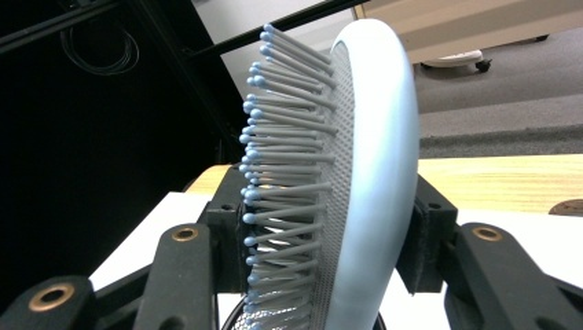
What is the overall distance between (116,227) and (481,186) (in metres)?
1.33

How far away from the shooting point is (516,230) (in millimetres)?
234

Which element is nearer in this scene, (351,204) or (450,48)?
(351,204)

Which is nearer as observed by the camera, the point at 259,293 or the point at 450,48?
the point at 259,293

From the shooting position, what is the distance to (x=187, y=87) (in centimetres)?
135.1

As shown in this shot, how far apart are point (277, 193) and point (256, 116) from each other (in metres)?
0.02

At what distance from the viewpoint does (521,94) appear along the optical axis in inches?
50.90

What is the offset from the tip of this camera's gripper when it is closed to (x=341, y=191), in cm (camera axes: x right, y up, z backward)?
(0.4, 0.0, 3.9)

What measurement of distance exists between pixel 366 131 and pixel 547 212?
282mm

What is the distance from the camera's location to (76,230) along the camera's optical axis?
3.674 ft

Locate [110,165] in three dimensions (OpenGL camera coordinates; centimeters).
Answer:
(-73.6, -0.5, -121.5)

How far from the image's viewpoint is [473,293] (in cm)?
6.2

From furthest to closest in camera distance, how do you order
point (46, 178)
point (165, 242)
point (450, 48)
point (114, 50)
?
point (114, 50), point (450, 48), point (46, 178), point (165, 242)

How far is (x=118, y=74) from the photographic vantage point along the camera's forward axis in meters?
1.24

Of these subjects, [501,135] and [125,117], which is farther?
[125,117]

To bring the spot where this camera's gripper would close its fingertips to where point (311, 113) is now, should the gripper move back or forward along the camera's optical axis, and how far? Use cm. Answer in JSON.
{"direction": "back", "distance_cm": 2.9}

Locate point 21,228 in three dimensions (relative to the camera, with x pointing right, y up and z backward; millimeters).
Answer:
(-907, -217, -999)

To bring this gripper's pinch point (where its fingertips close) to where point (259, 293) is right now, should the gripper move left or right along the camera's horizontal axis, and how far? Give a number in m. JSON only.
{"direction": "left", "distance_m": 0.018}

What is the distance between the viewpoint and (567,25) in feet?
3.13

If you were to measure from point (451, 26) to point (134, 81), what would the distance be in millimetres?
1289

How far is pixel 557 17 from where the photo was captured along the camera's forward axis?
948 millimetres

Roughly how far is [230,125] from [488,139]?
1140 millimetres

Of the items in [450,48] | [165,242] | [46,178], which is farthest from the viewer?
[450,48]

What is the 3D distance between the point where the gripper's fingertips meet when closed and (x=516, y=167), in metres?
0.29

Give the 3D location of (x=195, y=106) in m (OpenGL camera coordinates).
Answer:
(-0.447, 0.274, -1.409)

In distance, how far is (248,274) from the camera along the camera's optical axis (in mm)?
83

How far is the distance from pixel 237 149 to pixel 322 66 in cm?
146.2
